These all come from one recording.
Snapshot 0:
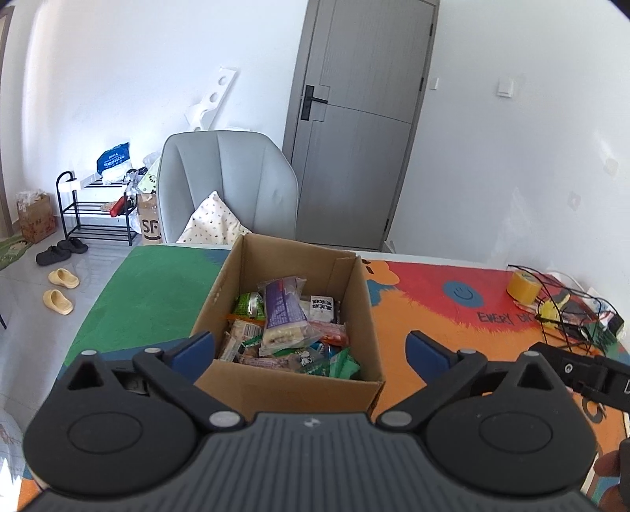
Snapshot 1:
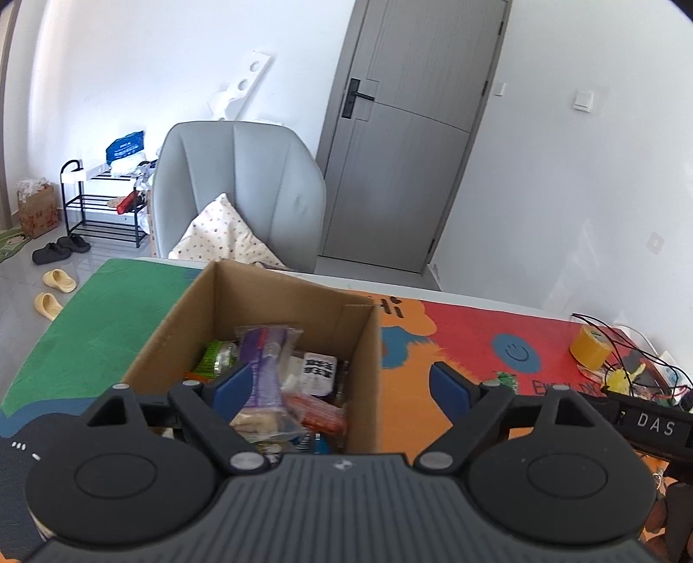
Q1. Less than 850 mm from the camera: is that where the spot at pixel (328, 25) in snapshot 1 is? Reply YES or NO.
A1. NO

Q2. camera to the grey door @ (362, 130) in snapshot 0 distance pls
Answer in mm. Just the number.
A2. 1716

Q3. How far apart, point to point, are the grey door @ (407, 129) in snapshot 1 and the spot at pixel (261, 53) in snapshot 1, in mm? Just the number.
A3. 890

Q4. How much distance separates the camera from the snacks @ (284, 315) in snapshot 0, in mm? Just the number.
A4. 281

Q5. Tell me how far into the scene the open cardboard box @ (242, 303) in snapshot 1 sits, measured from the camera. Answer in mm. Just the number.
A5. 283

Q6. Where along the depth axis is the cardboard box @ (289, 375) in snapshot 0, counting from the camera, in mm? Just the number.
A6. 190

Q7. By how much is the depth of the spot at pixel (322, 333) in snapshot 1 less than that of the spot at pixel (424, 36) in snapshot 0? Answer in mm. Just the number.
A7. 1090

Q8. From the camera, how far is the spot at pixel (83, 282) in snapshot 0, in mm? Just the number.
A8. 1319

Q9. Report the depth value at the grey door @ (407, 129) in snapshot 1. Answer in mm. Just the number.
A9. 1580

